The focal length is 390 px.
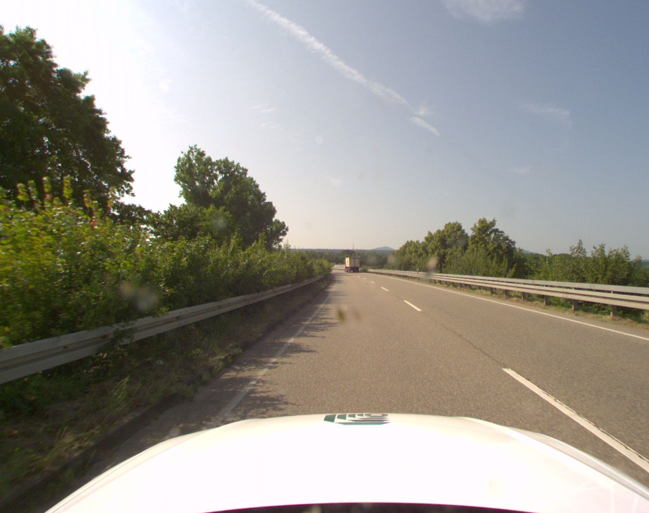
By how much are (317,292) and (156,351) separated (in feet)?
55.7

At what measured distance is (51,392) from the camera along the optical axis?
4230 millimetres

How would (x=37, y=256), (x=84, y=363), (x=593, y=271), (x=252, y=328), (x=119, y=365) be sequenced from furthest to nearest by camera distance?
(x=593, y=271) > (x=252, y=328) > (x=119, y=365) > (x=84, y=363) > (x=37, y=256)

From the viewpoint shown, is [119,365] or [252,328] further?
[252,328]

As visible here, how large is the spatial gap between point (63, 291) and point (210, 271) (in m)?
3.88

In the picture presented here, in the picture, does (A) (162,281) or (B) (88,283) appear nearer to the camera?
(B) (88,283)

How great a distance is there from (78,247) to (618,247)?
18.9 meters

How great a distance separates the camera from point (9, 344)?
3519mm

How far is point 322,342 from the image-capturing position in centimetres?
806

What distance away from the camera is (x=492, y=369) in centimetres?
546

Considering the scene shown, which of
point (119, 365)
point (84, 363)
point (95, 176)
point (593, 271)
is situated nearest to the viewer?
point (84, 363)

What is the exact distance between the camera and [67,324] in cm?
478

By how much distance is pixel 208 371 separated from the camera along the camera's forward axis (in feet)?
18.4

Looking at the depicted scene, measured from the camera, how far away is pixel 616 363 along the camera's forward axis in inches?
217

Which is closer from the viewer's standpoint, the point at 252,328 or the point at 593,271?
the point at 252,328

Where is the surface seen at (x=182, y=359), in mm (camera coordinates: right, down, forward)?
(-2116, 1539, 6063)

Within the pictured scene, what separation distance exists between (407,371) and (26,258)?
4.74 meters

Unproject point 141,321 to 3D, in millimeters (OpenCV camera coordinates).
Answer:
(-2582, 930, 5785)

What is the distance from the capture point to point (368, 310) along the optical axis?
45.3 ft

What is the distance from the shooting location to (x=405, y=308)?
13711 millimetres

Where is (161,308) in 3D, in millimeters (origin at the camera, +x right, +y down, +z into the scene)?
(-2481, 806, 6225)

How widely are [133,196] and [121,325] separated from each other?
2905 cm

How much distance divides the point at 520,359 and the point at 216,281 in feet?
20.2
